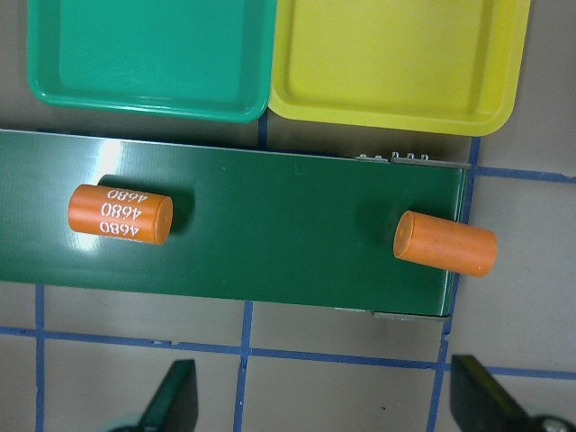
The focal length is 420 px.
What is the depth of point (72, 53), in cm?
44.6
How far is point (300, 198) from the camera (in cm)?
40.8
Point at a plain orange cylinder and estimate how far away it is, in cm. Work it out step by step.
Position in the image: (428, 240)
Endpoints: (396, 232), (495, 257)
Span in the image = √((495 − 396)² + (257 − 232)²) = 102 px
Physical span ≈ 9.0 cm
Depth = focal length × physical span ÷ span in the image = 420 × 9.0 ÷ 102 = 37.1 cm
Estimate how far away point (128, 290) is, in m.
0.423
